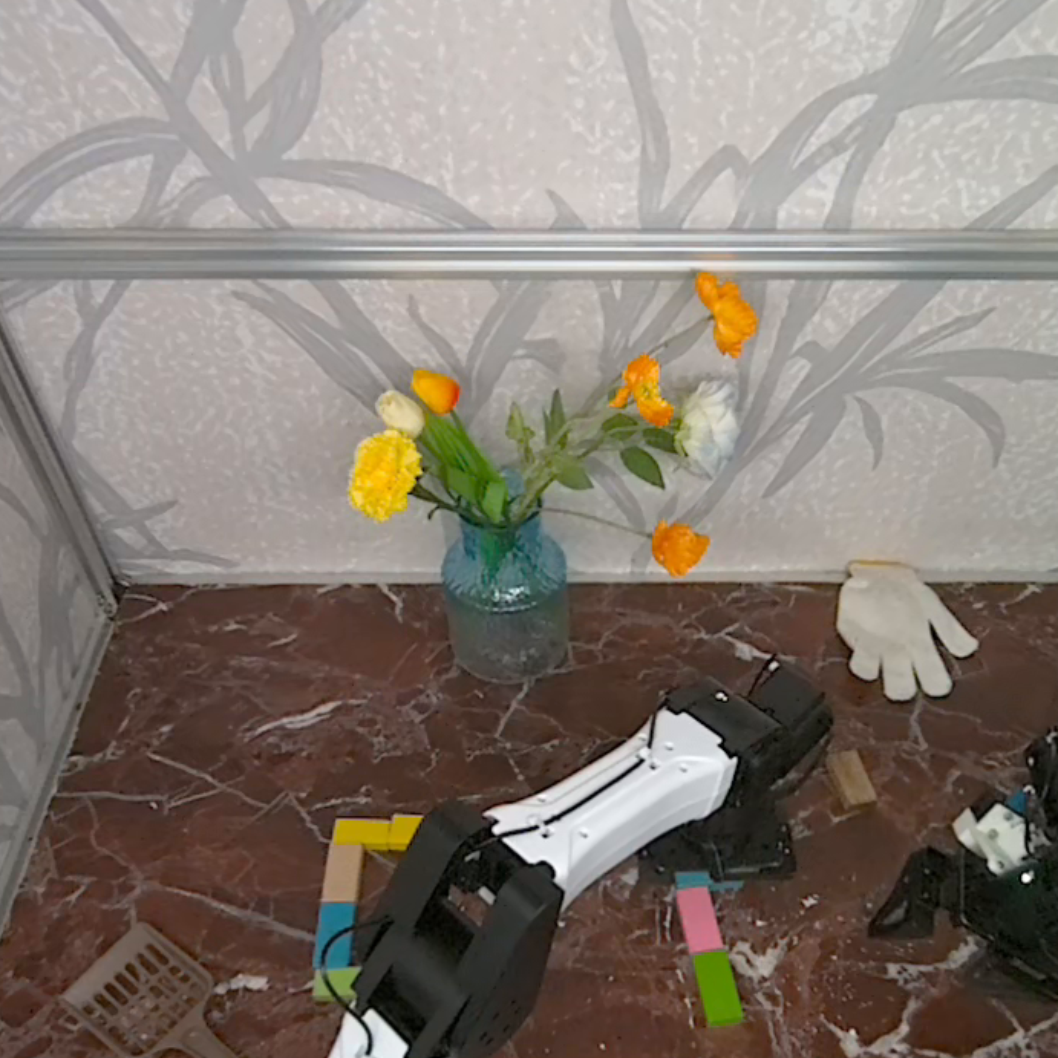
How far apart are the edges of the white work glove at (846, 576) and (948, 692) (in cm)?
16.9
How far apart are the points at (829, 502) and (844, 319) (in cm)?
22.0
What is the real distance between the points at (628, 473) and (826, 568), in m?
0.362
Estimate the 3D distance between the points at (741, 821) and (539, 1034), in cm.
24.2
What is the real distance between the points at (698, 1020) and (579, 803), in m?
0.340
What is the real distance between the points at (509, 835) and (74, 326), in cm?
71.7
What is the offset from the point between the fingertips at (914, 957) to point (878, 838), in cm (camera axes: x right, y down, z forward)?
0.6, -7.4, 14.1
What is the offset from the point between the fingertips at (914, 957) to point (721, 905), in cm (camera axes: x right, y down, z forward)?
-14.1, -2.1, 9.9
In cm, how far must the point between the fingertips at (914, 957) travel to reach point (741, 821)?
17.8
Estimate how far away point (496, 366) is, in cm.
107.3
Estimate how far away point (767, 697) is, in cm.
83.9
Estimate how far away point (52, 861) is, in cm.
102.0
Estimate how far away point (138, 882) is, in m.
1.005
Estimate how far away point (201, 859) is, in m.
1.017
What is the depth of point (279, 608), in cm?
121.6
